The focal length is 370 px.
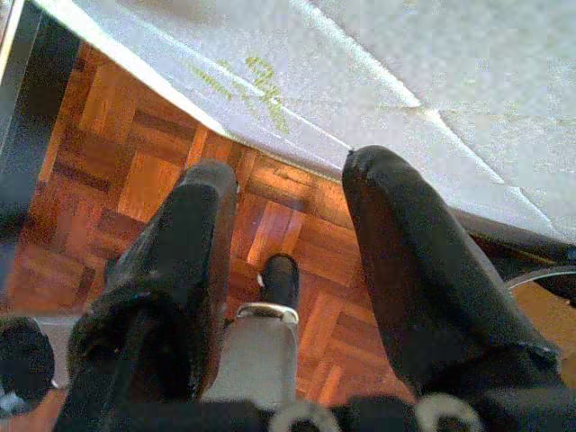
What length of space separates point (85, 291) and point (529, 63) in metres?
0.828

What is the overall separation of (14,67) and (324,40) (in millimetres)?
712

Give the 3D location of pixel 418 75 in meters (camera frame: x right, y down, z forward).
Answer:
(0.044, -0.045, 0.117)

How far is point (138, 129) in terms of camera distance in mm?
716

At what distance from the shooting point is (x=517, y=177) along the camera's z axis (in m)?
0.198

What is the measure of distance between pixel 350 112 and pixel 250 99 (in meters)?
0.097

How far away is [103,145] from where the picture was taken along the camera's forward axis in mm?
724

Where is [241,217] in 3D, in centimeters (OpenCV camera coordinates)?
(-8.3, 0.6, 71.2)

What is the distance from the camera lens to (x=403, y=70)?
0.118 m

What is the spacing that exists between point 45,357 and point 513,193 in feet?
1.417

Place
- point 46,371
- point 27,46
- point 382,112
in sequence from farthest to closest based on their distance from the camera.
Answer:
1. point 27,46
2. point 46,371
3. point 382,112

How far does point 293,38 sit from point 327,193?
0.573m

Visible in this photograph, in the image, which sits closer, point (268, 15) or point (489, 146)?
point (268, 15)

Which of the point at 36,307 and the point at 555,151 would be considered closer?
the point at 555,151

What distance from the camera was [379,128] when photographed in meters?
0.198

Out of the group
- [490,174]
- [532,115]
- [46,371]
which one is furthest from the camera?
[46,371]

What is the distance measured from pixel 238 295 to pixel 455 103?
2.118 ft

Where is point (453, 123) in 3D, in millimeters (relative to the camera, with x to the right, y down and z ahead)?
(73, -39, 154)

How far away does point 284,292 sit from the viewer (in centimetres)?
63.9

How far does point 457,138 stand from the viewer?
170mm

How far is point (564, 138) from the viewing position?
0.129 m

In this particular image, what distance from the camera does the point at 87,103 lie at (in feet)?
2.364
